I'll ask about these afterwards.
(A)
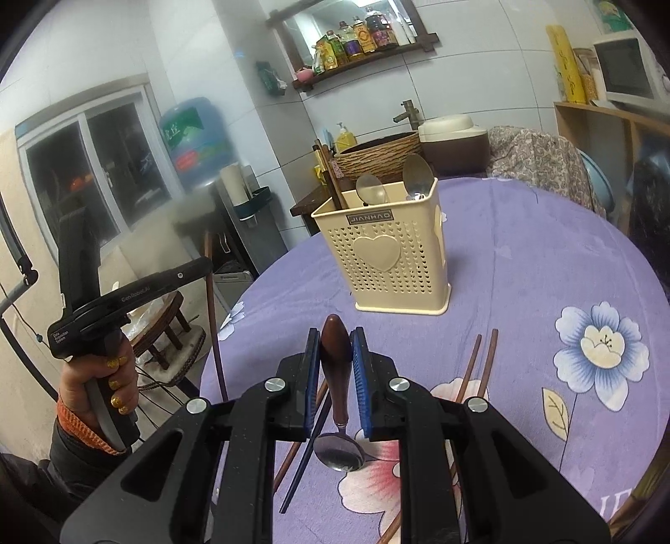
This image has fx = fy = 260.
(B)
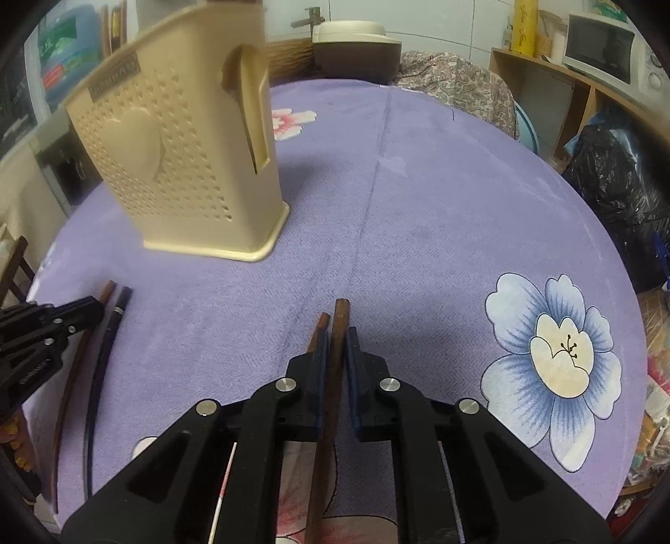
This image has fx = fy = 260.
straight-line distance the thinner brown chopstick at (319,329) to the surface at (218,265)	3.5 in
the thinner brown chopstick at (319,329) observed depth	5.2 in
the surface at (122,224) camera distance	8.3 in
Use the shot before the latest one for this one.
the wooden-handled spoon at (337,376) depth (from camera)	4.4 in
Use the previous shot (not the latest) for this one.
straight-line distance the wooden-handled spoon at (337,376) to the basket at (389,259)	7.7 in
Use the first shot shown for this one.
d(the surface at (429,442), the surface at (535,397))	8.4 in
